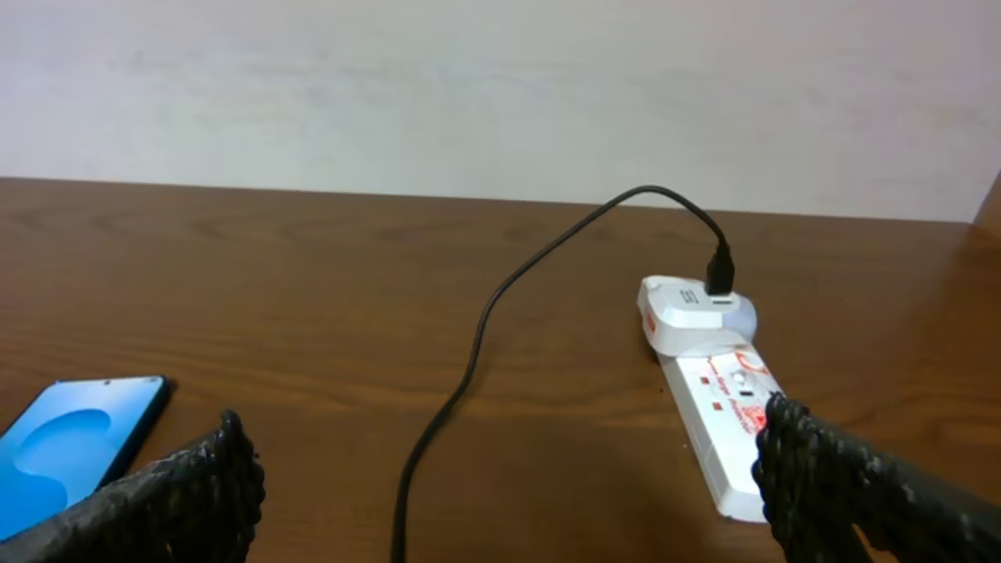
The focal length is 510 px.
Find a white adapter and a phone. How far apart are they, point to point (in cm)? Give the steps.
White adapter: pixel (699, 326), depth ≈ 32.5 cm
Phone: pixel (71, 443), depth ≈ 28.4 cm
Difference in the image plane ≈ 37.6 cm
Depth difference = 32.5 − 28.4 = 4.1 cm
Straight-line distance = √(difference in the image plane² + depth difference²) = √(37.6² + 4.1²) = 37.8 cm
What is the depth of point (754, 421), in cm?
29.1
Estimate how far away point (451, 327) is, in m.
0.399
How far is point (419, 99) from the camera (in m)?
0.560
